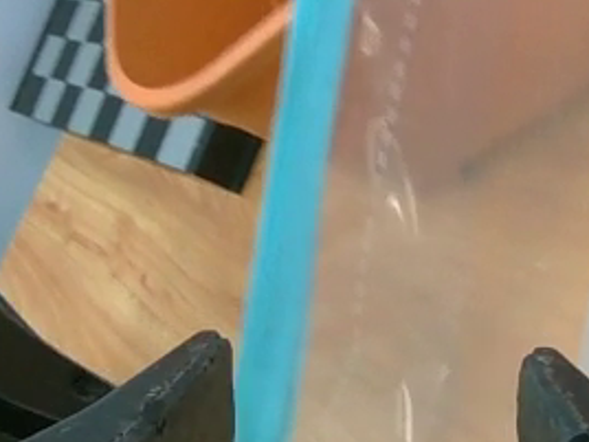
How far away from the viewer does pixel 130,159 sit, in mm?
742

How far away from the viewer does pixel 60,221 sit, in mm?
793

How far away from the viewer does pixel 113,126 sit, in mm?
701

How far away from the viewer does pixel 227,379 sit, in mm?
144

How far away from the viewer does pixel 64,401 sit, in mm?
238

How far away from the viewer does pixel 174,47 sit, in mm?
465

